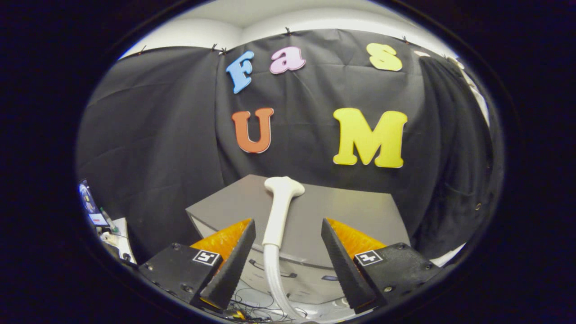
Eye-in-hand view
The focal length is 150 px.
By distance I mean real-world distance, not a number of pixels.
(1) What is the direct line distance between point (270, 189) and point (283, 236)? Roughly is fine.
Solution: approx. 16 centimeters
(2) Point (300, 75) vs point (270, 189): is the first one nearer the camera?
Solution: no
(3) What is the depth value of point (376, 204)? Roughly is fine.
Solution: approx. 32 centimeters
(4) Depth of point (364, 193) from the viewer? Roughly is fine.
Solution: approx. 38 centimeters
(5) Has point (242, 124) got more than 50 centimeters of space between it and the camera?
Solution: yes
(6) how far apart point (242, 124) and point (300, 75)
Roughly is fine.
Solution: approx. 46 centimeters
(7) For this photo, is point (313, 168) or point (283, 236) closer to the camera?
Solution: point (283, 236)
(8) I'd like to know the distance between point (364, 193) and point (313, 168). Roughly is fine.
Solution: approx. 39 centimeters
